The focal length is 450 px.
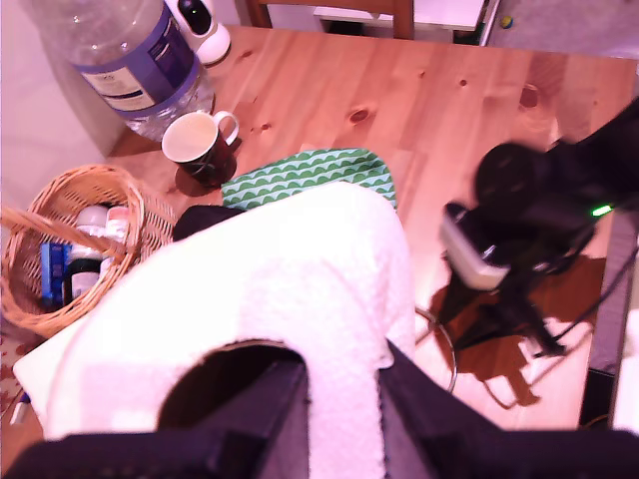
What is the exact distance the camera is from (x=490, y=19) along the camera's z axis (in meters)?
1.33

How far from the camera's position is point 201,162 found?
607 mm

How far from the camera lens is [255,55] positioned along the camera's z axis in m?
0.77

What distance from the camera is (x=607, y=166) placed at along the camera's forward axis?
325 millimetres

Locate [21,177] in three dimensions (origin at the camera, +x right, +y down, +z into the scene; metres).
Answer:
(-0.427, -0.095, 0.635)

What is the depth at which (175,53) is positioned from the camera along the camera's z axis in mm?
619

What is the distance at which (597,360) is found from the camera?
18.66 inches

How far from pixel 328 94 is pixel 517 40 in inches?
45.70

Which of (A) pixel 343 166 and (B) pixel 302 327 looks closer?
(B) pixel 302 327

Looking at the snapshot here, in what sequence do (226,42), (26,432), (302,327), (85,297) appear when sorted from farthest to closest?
(226,42), (26,432), (85,297), (302,327)

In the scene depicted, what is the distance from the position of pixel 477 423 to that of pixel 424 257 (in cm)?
48.0

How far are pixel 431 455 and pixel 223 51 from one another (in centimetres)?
81.3

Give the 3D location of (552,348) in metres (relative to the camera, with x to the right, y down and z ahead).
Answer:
(0.187, 0.085, 0.374)

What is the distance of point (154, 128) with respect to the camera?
2.251ft

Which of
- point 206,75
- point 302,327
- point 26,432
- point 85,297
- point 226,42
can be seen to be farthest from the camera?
point 226,42

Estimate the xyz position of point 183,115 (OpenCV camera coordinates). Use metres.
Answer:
(-0.215, -0.195, 0.682)

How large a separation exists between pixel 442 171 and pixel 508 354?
245 millimetres

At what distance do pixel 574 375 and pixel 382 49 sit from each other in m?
0.53

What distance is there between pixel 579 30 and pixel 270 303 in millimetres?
1807

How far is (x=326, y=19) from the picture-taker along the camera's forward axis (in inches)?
47.85

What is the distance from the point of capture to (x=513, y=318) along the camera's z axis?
0.40 metres

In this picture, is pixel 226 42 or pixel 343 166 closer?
pixel 343 166

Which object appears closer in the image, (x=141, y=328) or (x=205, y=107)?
(x=141, y=328)
